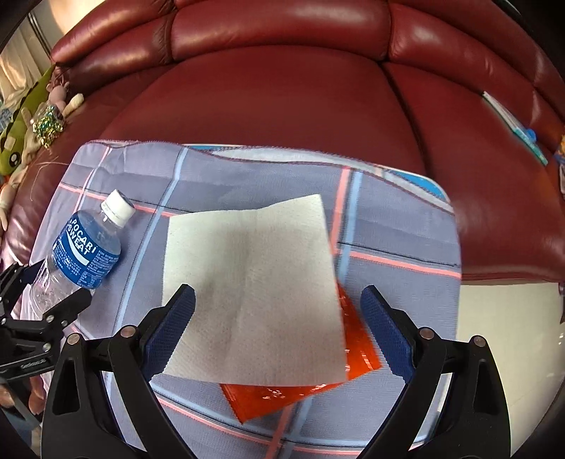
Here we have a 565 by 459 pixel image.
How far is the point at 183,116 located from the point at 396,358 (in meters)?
0.428

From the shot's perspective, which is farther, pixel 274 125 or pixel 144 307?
pixel 274 125

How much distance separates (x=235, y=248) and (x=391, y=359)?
13.3 centimetres

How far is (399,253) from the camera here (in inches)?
6.03

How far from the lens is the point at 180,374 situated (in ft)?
0.427

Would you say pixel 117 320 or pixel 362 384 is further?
pixel 117 320

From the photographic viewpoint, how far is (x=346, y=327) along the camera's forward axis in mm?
137

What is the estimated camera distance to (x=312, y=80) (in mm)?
359

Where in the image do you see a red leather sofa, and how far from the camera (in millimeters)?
(283, 98), 332 millimeters

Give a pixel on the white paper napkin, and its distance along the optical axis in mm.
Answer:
[251,293], 153 mm

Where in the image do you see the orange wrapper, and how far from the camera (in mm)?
(297,388), 121 mm

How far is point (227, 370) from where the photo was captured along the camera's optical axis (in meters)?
0.131

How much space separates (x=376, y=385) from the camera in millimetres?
116

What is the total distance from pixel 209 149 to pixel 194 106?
0.704ft

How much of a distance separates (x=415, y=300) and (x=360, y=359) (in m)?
0.062

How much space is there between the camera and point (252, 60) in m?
0.415

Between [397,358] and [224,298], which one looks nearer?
[397,358]

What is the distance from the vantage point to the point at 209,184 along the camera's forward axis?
7.59 inches

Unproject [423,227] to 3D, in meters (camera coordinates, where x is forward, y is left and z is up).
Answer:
(0.158, -0.128, 0.002)

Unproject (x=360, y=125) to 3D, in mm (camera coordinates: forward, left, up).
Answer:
(296, -134, 165)
